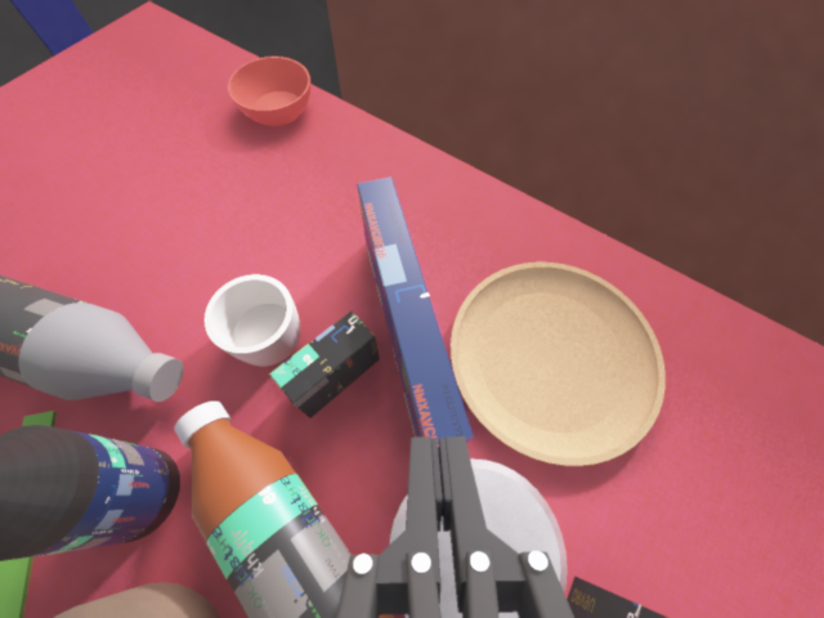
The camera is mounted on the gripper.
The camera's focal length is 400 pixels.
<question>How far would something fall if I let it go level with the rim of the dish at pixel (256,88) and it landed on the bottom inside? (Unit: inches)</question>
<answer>1.1</answer>
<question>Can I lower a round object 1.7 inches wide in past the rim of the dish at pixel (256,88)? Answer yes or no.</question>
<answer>Yes</answer>
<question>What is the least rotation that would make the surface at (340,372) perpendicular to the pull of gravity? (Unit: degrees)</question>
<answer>89</answer>
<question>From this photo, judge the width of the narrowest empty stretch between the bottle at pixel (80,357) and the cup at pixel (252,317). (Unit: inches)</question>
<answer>1.0</answer>
